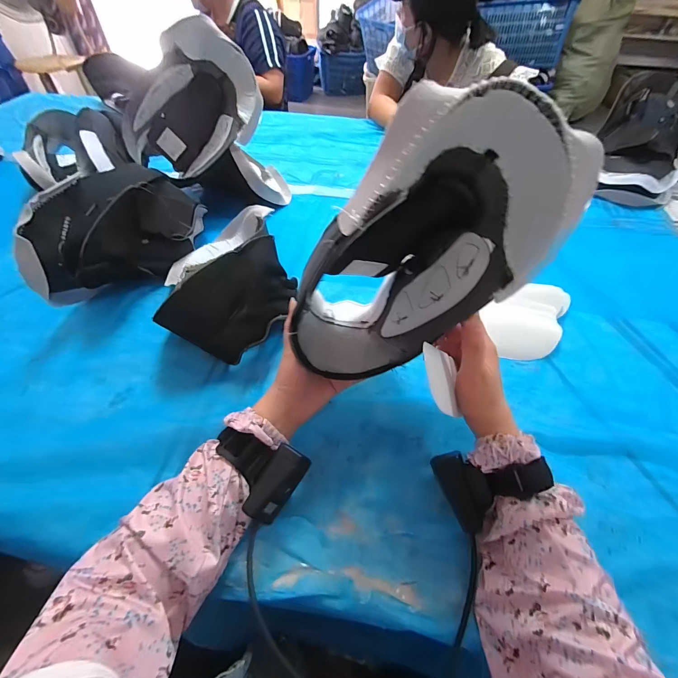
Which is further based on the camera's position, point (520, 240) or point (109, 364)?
point (109, 364)

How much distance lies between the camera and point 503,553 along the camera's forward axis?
0.30m

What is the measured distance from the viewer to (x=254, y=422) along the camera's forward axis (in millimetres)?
330

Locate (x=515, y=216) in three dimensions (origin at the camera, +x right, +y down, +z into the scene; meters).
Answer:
(0.135, -0.093, 0.252)

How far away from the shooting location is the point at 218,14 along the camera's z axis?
4.226 feet

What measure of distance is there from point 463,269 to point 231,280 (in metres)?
0.27

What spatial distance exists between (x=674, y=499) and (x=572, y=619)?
22.0 centimetres

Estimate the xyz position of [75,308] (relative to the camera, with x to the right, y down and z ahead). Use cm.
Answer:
(-41.6, -4.9, 52.3)

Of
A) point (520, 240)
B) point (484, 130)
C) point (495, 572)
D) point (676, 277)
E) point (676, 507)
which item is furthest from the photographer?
point (676, 277)

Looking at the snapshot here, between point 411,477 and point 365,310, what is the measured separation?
20.3 cm

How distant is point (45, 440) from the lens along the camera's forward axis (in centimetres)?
38.0

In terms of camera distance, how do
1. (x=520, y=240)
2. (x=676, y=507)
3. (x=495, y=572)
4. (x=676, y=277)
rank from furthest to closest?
(x=676, y=277) → (x=676, y=507) → (x=495, y=572) → (x=520, y=240)

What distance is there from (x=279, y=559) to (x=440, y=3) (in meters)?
1.20

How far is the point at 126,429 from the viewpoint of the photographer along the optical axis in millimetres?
401

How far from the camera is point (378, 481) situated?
0.37 metres

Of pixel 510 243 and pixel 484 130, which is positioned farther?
pixel 510 243

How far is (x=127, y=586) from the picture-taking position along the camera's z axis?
0.853 ft

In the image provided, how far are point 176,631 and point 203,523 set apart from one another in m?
0.09

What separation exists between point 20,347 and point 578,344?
2.637ft

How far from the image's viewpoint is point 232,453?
32.2cm

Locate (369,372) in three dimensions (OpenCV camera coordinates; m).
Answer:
(0.033, 0.037, 0.368)

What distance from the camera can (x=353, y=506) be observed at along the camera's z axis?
1.118ft

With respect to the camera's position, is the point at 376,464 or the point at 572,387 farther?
the point at 572,387
